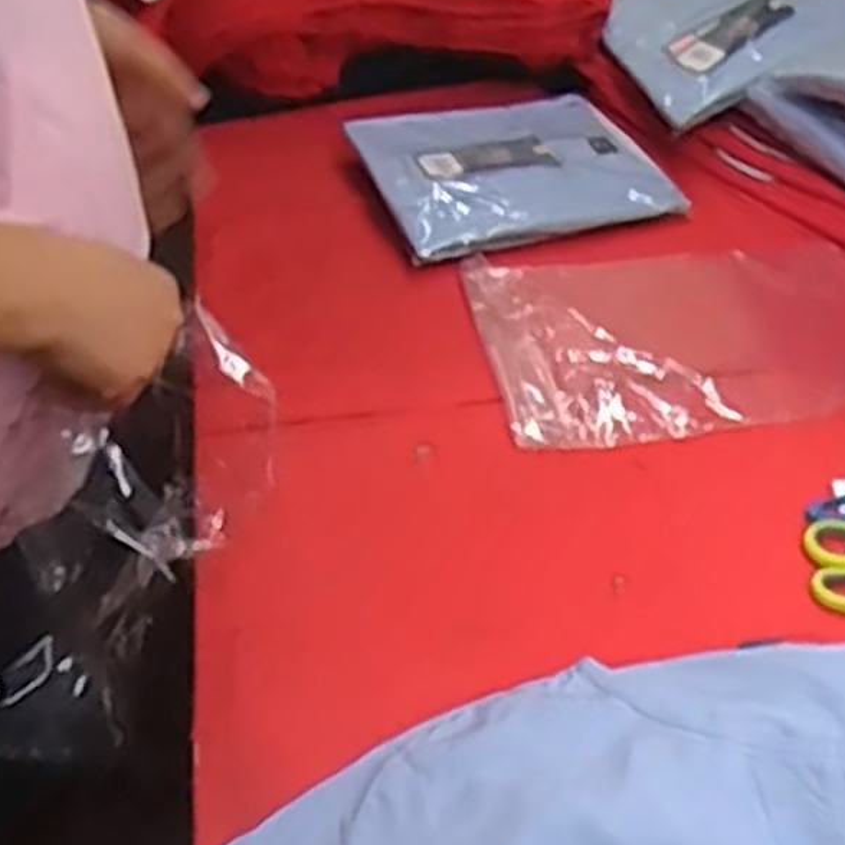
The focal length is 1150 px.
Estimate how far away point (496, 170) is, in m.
1.030
